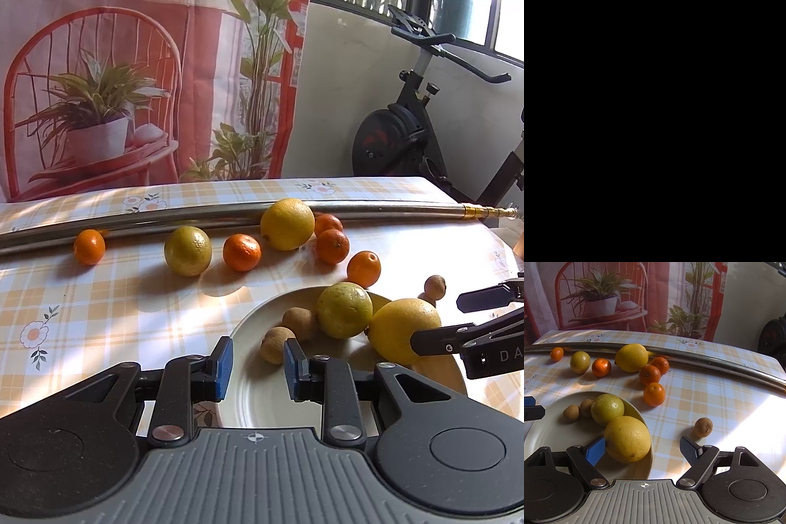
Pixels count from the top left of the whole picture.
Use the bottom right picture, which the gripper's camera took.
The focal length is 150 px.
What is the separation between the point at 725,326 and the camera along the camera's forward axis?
1152mm

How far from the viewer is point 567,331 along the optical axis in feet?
1.546

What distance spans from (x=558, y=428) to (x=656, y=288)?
711 mm

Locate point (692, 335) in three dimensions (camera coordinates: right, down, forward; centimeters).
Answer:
(23.7, -36.0, 87.0)

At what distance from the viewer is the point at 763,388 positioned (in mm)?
289

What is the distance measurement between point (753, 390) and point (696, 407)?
0.500ft

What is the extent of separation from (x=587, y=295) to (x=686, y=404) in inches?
23.97

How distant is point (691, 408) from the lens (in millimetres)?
248

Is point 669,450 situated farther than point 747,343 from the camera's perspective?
No

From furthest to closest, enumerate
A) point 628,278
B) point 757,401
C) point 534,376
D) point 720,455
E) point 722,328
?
1. point 722,328
2. point 628,278
3. point 534,376
4. point 757,401
5. point 720,455

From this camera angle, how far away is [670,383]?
0.937 feet

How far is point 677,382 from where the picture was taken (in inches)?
11.34

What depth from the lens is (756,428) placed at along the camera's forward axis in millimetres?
221

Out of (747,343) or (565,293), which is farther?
(747,343)

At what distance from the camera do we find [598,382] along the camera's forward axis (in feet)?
0.934

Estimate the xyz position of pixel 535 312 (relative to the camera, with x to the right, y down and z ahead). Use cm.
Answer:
(-50.9, -36.9, 43.1)

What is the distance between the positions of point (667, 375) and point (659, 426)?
0.381 ft
